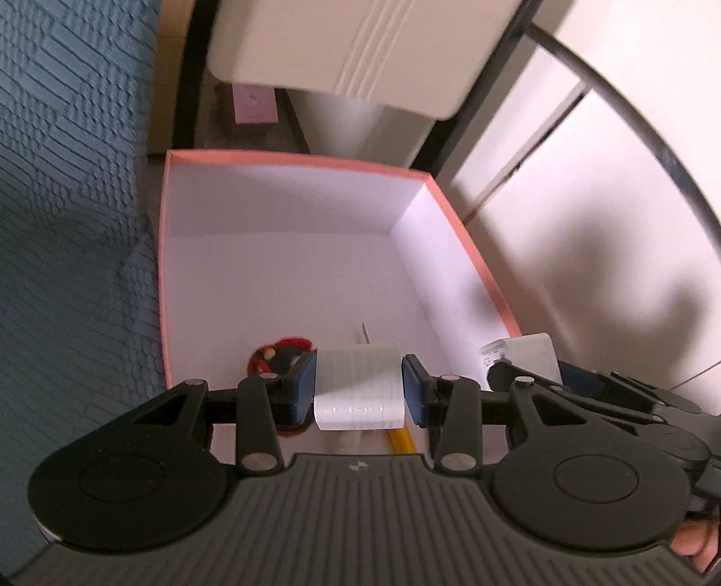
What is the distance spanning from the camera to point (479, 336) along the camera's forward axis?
0.352 m

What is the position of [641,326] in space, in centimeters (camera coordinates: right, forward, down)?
(33.9, 29.9, 5.3)

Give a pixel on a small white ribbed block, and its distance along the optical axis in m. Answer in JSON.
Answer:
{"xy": [358, 388], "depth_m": 0.133}

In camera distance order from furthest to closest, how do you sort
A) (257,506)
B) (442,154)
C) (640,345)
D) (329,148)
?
(329,148) → (442,154) → (640,345) → (257,506)

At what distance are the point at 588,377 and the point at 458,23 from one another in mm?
353

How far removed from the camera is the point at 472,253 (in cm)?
35.3

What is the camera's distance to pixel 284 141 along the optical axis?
3.563ft

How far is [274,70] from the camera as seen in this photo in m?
0.253

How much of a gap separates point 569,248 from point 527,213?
0.077m

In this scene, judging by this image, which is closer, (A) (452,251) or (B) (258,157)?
(B) (258,157)

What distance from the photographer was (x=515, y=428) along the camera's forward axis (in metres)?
0.078

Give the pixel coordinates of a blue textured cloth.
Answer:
(68, 226)

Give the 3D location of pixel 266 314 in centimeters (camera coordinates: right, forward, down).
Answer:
(-9.7, 34.1, 3.3)

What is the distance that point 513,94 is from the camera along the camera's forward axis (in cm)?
37.8

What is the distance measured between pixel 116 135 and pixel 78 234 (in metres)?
0.131

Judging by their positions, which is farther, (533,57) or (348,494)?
(533,57)

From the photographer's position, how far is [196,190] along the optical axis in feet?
0.956

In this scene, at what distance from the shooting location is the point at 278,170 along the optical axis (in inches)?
12.52

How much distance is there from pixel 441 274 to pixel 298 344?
212 mm
